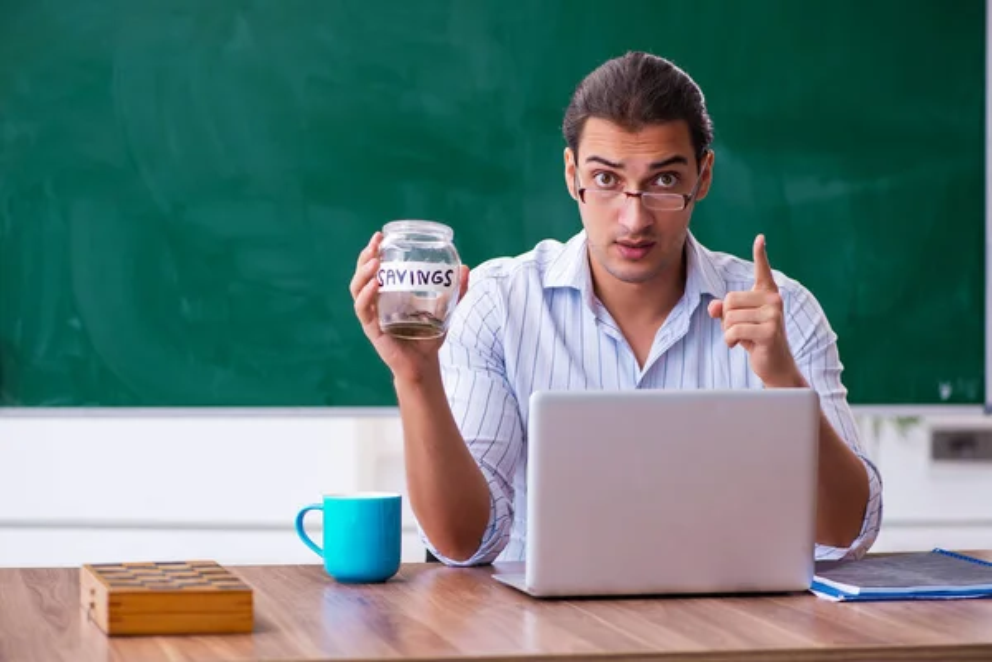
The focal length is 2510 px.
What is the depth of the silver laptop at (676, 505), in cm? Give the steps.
Endpoints: (494, 564), (813, 560)
Real span ~ 33.8 cm
Apparent span = sqrt((813 - 494)**2 + (564 - 560)**2) = 319 px
Distance = focal length * real span / apparent span = 2510 * 33.8 / 319 = 265.9 cm
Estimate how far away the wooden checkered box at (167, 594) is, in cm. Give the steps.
Endpoints: (81, 599), (253, 596)
Real span ~ 17.2 cm
Apparent span = sqrt((253 - 81)**2 + (599 - 596)**2) = 172 px
Distance = focal length * real span / apparent span = 2510 * 17.2 / 172 = 251.0 cm
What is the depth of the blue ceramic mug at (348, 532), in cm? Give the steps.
Endpoints: (294, 530), (402, 530)
Real span ~ 12.0 cm
Apparent span = 402 - 294 = 108 px
Distance = focal length * real span / apparent span = 2510 * 12.0 / 108 = 278.9 cm
